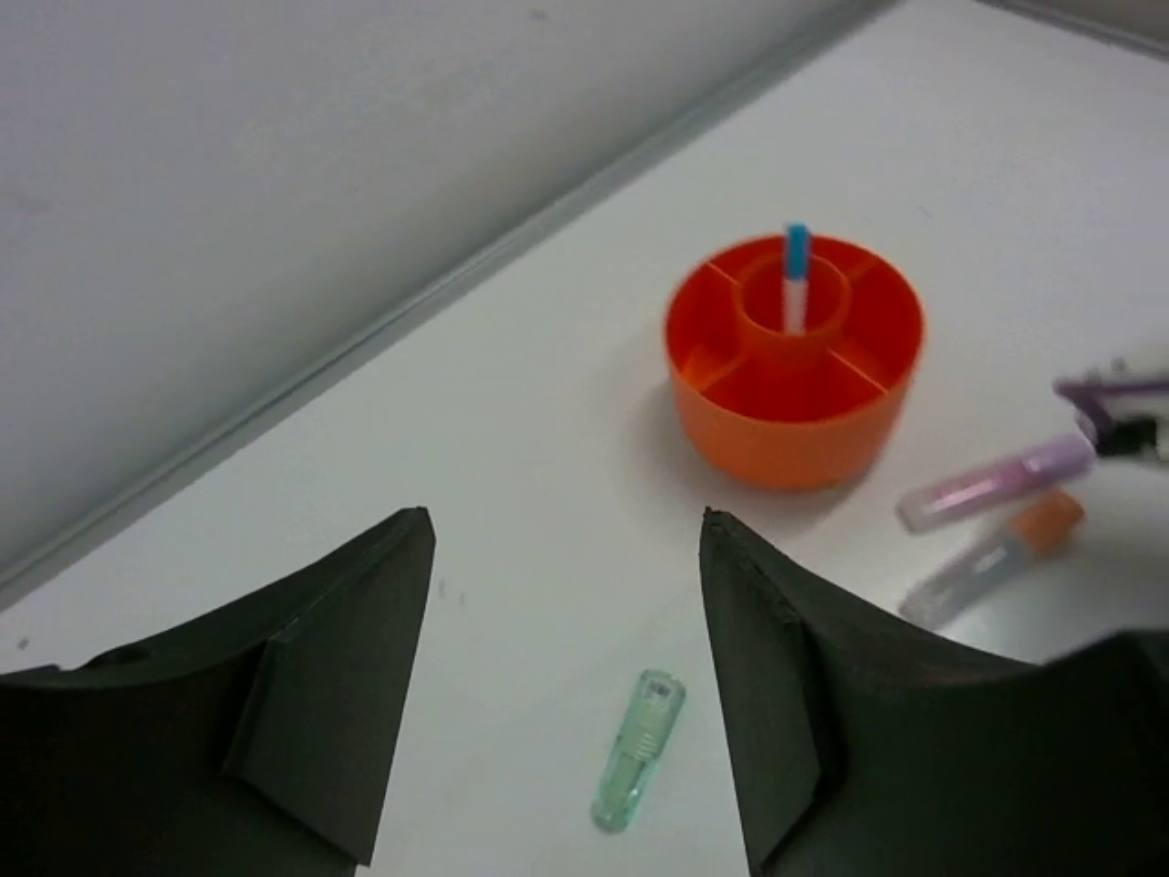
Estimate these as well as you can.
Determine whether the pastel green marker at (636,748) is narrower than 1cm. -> No
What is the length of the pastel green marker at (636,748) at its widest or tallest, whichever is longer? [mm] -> Maybe 88mm.
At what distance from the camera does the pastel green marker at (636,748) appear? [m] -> About 0.387m from the camera.
